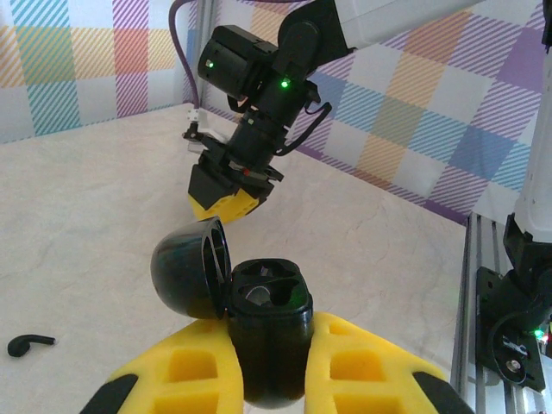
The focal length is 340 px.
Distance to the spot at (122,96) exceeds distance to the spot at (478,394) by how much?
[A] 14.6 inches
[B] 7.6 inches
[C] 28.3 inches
[A] 14.6 inches
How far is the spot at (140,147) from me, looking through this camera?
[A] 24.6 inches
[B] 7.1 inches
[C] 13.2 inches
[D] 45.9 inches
[A] 24.6 inches
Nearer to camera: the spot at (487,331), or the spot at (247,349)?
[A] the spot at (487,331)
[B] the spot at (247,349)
[B] the spot at (247,349)
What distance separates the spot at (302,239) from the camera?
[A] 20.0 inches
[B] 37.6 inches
[A] 20.0 inches
